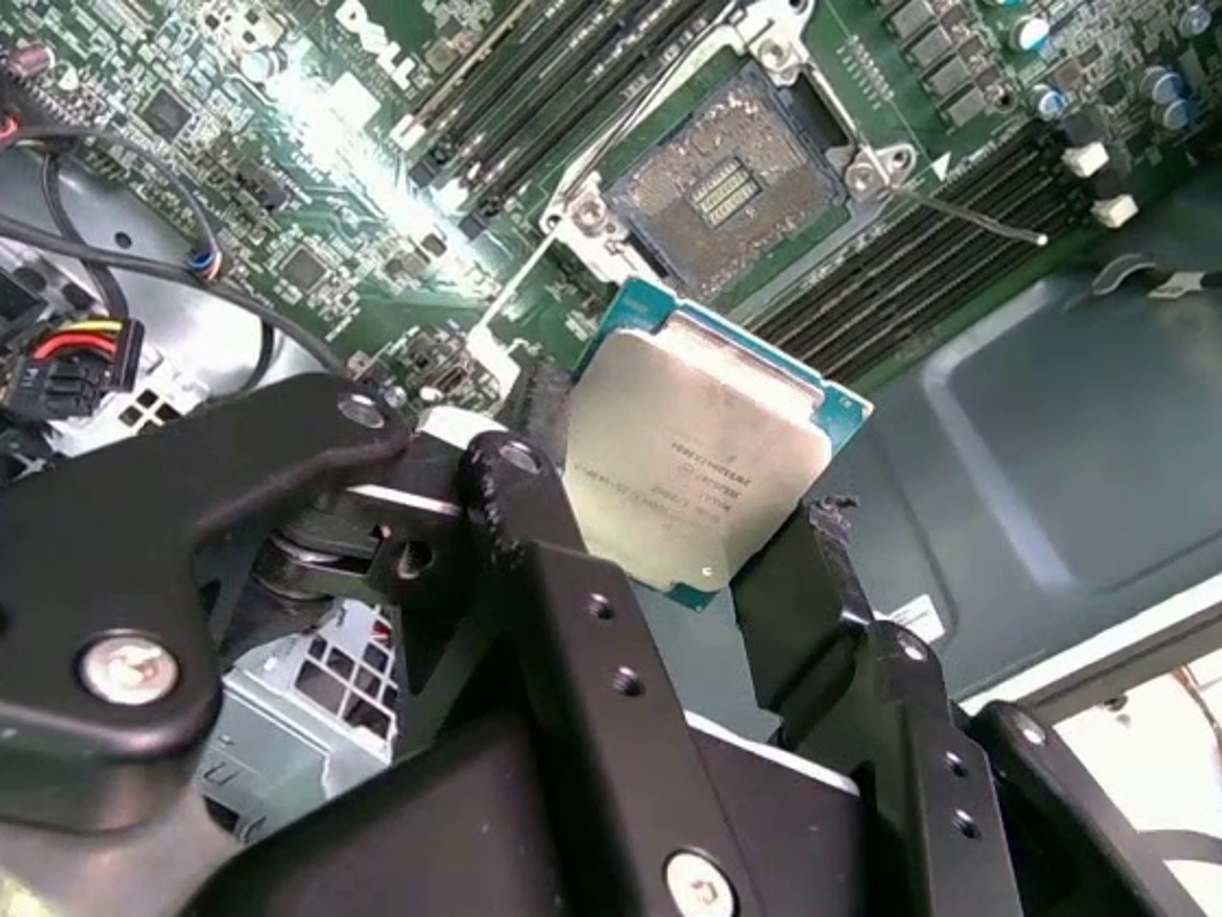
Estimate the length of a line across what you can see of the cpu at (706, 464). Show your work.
Real span ≈ 4.3 cm
Opposite edges: (572, 387), (790, 512)
Span in pixels = sqrt((790 - 572)^2 + (512 - 387)^2) = 251 px
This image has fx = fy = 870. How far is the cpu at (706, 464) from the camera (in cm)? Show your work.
Depth = focal length * real span / span in pixels = 870 * 4.3 / 251 = 14.9 cm
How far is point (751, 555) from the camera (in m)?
0.153
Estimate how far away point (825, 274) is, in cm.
28.5
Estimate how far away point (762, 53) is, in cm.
24.2
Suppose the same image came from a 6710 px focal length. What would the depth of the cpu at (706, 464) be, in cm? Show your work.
Depth = focal length * real span / span in pixels = 6710 * 4.3 / 251 = 115.0 cm
